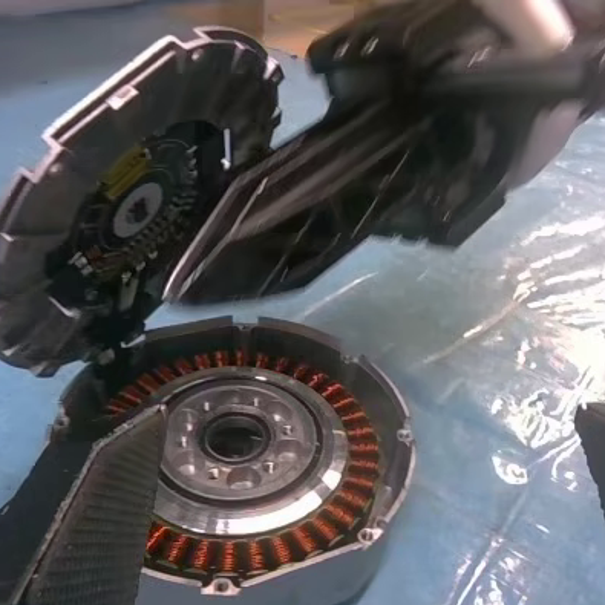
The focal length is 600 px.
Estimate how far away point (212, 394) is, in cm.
16.9
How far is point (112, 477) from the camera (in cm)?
7.9
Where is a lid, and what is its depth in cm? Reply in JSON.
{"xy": [85, 238], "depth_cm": 12.7}
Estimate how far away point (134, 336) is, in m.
0.168
